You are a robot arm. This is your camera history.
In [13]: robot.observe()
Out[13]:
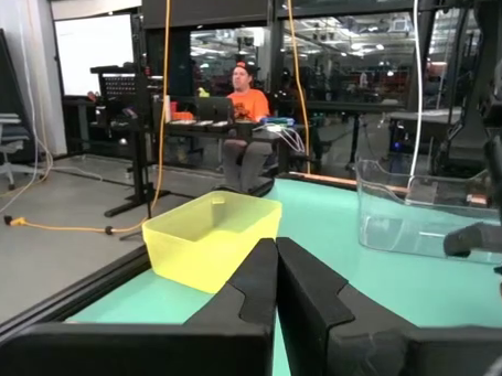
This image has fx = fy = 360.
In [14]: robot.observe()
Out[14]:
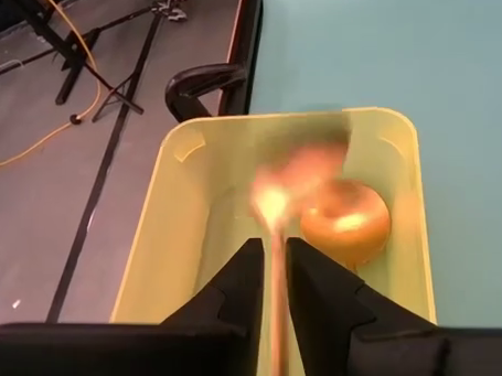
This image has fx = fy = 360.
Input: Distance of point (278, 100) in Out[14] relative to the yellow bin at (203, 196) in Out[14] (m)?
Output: 0.11 metres.
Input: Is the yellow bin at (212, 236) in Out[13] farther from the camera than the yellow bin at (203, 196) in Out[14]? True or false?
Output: True.
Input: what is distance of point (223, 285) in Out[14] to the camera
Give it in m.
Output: 0.07 metres.
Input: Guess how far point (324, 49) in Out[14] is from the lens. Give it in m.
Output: 0.29 metres.
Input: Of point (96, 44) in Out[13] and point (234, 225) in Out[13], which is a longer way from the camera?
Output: Point (96, 44) in Out[13].
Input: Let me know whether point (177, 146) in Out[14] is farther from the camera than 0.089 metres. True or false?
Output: True.
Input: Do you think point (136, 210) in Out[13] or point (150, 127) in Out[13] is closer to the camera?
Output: Point (150, 127) in Out[13].
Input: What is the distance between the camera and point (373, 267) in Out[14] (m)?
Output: 0.19 metres.
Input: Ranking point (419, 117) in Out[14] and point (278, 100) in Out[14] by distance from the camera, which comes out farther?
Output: Point (278, 100) in Out[14].
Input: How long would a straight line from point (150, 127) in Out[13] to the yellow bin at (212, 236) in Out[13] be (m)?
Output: 1.97 metres.
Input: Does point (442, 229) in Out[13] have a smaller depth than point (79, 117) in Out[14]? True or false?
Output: True.
